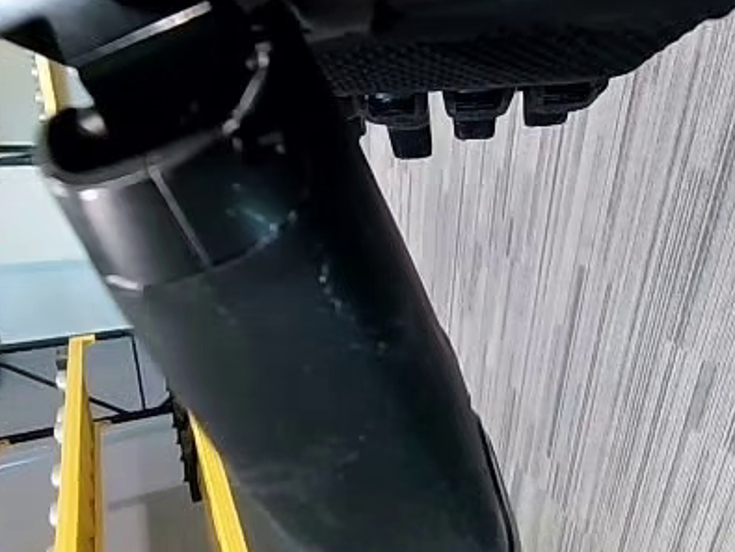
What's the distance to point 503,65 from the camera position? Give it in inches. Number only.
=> 2.8
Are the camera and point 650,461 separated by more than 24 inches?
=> Yes.
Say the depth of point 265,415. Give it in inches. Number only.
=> 2.5
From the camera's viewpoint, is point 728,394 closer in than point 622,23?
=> No.
